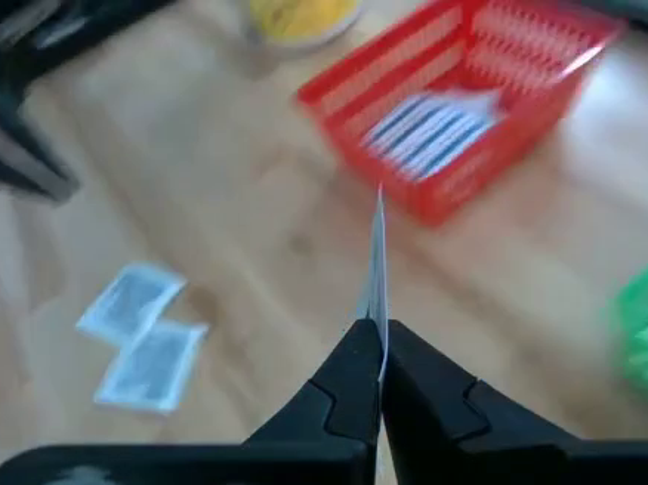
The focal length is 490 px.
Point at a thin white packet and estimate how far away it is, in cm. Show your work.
Pixel: (126, 309)
Endpoints: (101, 338), (160, 270)
Size in the image = √((160 - 101)² + (338 - 270)²) = 90 px
Real size ≈ 5.2 cm
Distance = focal length · real size / size in the image = 490 · 5.2 / 90 = 28.3 cm
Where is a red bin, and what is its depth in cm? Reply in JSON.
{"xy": [520, 46], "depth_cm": 30.8}
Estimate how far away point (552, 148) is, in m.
0.295
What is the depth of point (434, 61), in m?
0.333
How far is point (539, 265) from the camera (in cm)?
25.4
